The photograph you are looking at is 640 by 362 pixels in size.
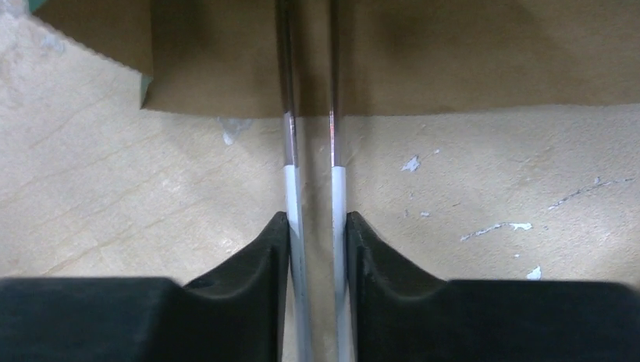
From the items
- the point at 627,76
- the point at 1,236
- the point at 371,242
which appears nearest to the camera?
the point at 371,242

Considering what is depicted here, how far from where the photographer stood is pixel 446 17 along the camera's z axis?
14.7 cm

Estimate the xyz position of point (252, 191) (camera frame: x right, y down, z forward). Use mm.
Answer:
(-32, 5, 159)

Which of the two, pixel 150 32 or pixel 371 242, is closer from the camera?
pixel 371 242

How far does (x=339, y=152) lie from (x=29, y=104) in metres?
0.164

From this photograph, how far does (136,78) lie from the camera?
168 mm

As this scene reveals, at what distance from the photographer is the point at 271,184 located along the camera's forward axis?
0.520ft

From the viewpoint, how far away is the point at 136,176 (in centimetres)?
16.6

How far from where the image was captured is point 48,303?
0.108 ft

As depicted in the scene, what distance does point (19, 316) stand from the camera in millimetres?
32

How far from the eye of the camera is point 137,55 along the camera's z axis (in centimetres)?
14.4

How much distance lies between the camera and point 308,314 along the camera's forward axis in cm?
15.1

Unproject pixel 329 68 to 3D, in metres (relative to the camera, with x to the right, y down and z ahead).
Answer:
(0.004, -0.051, 0.152)

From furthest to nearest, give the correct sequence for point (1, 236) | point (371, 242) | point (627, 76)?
point (1, 236)
point (627, 76)
point (371, 242)

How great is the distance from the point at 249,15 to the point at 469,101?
10.8 centimetres

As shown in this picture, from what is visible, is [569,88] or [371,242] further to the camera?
[569,88]

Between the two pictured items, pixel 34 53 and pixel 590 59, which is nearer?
pixel 590 59

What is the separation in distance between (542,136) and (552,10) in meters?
0.055

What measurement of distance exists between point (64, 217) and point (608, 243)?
0.837 ft

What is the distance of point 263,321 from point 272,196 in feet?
0.295

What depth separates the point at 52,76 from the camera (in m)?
0.173

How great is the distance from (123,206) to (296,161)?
0.298 ft

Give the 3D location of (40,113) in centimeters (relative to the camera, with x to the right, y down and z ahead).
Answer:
(-14.5, -3.5, 17.4)
